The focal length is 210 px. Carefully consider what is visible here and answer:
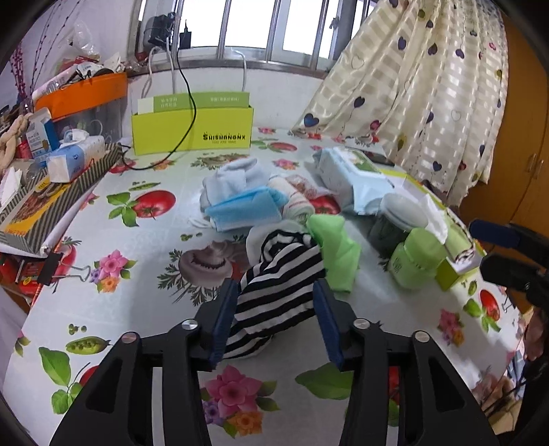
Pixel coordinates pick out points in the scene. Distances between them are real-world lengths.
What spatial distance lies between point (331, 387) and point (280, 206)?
0.173 m

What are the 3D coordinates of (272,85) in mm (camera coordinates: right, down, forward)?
(-2, -428, 519)

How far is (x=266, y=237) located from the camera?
0.171 m

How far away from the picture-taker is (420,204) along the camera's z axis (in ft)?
1.037

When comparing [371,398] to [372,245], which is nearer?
[371,398]

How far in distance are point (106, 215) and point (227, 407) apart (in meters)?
0.278

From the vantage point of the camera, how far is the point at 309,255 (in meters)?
0.144

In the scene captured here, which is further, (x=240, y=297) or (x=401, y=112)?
(x=401, y=112)

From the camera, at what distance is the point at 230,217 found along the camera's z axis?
0.213 meters

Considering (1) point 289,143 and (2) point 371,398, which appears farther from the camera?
(1) point 289,143

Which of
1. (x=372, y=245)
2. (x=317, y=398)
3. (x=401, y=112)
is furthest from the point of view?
(x=401, y=112)

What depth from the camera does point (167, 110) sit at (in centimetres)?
34.5

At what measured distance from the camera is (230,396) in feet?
0.374

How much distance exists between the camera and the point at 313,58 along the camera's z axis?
0.477 m

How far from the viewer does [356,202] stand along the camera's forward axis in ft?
0.866

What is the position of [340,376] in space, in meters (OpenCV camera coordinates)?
(0.054, 0.116, 0.132)

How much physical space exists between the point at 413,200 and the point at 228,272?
419 millimetres

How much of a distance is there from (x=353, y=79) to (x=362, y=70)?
47 millimetres

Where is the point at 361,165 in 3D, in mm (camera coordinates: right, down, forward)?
(138, -101, 297)

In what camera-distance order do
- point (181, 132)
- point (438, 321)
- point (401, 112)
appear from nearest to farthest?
point (438, 321), point (181, 132), point (401, 112)

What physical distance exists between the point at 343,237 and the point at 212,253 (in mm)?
146

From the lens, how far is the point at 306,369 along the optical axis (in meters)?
0.136

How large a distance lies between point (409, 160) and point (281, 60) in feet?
2.159
